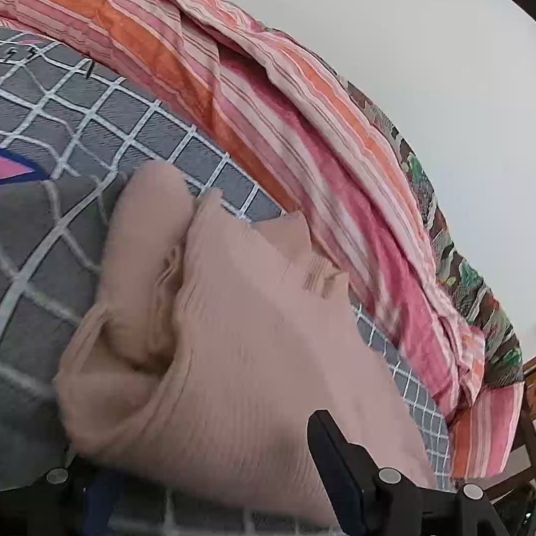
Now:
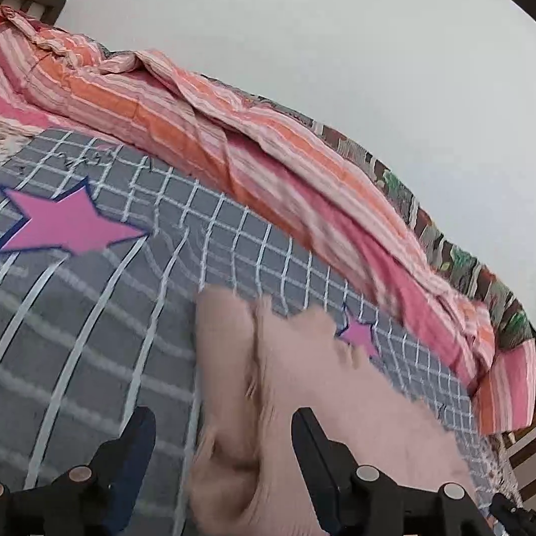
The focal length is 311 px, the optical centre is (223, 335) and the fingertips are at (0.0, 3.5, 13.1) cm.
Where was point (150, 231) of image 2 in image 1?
[45, 168]
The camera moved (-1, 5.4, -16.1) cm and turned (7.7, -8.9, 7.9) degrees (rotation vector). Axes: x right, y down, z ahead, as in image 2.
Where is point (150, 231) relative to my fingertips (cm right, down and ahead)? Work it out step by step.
Match in image 1: (45, 168)
Lens distortion: too large to triangulate
Depth ≈ 32.8 cm
Right of the camera ≈ -8.3 cm
Down from the camera ≈ -11.7 cm
From the fingertips = (right, down, depth) - fingertips = (-8.3, -11.7, 32.8) - (0.0, 3.5, 13.1) = (-8.3, -15.2, 19.7) cm
Would closing now pinch that exact spot? no
